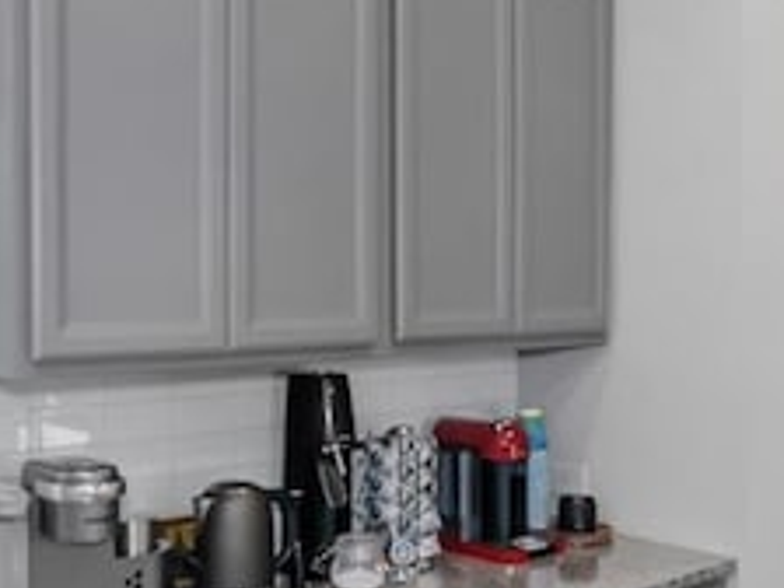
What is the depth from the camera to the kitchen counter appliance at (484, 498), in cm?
265.6
